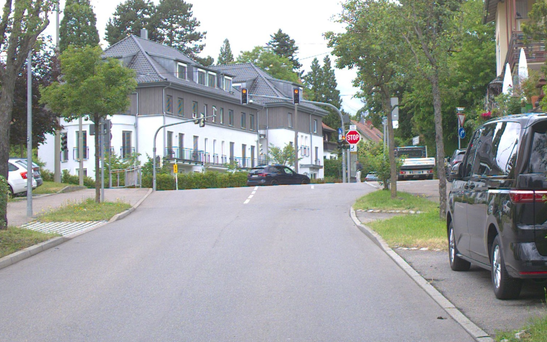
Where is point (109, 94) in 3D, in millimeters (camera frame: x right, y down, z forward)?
(-4397, -2035, 33194)

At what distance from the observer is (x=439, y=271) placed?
15919mm

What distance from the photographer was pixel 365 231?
24.4 metres

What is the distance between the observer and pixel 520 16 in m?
50.5

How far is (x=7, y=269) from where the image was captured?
1743 centimetres

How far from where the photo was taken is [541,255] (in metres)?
11.6

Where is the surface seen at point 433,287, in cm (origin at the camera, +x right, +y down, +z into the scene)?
(183, 133, 1415)

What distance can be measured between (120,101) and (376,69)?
701 centimetres

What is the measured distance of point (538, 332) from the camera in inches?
382

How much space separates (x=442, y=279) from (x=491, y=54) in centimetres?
5474

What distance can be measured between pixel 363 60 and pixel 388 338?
882 inches

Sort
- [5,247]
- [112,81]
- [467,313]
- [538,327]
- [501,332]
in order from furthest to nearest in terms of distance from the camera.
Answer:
[112,81], [5,247], [467,313], [501,332], [538,327]

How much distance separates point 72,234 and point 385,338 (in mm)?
15584

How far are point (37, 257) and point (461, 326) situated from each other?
10.1m

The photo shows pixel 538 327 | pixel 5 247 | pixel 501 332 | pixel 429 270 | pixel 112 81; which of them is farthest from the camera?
pixel 112 81

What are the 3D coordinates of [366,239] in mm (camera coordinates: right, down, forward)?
(1667, 1214, 22258)

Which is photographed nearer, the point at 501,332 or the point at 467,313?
the point at 501,332

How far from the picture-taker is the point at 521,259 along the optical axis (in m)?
11.6

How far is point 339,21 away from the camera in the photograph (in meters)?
33.5

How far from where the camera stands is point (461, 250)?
15.7 meters

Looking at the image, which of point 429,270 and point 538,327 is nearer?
point 538,327

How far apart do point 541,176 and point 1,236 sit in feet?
40.2

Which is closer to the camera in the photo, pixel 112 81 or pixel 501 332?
pixel 501 332
